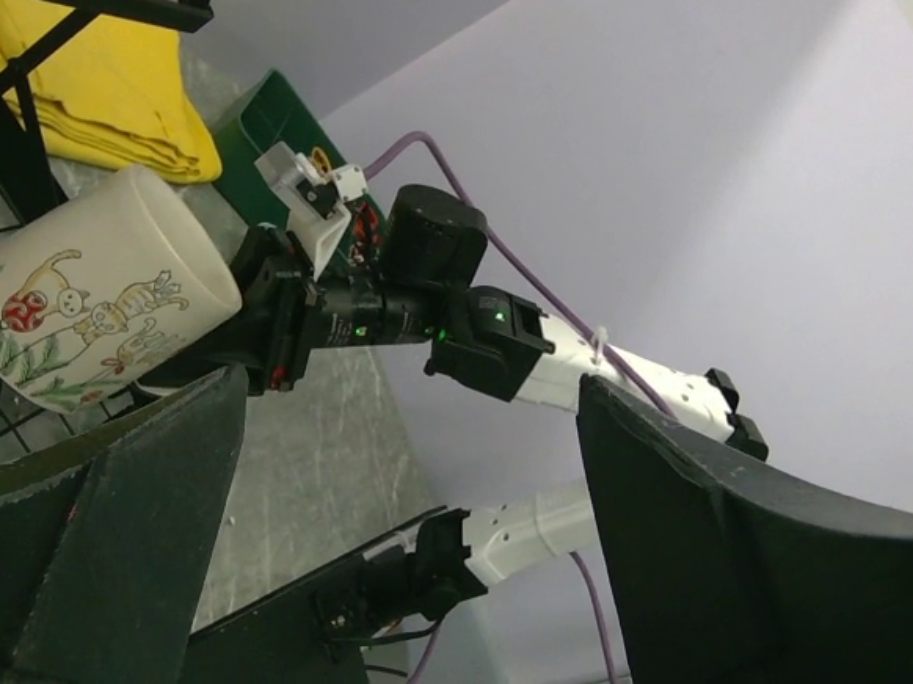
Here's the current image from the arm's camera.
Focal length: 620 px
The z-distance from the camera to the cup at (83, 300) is 30.9 cm.
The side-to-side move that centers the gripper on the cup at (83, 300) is 17.4 cm to the left.
